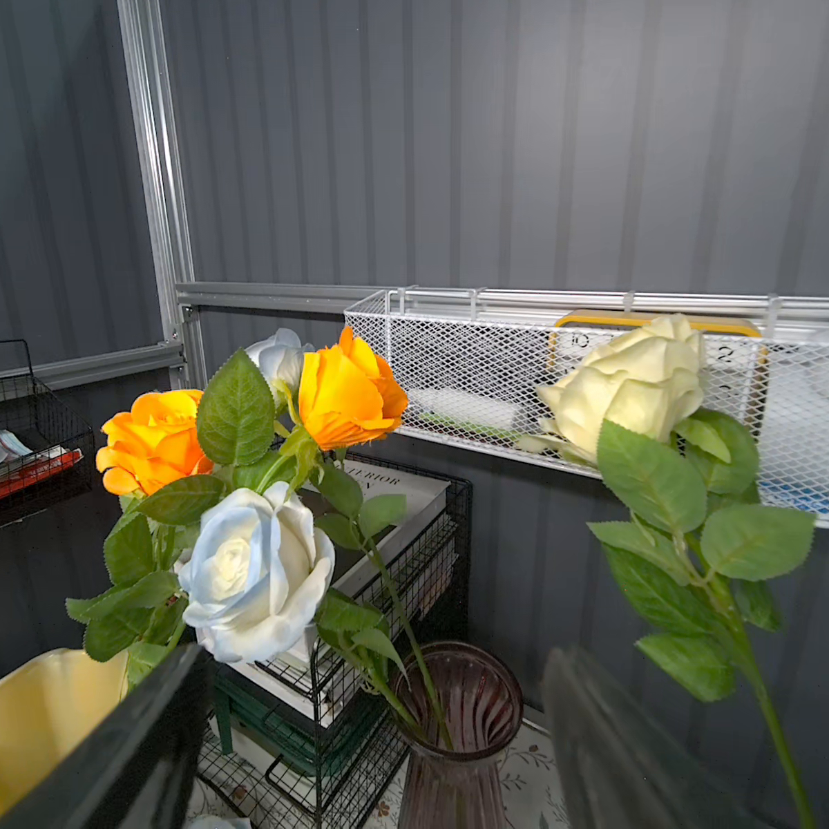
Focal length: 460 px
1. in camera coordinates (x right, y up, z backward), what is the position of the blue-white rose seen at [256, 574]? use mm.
(-59, -74, -218)
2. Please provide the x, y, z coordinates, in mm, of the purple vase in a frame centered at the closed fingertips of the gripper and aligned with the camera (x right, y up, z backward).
(49, -193, -220)
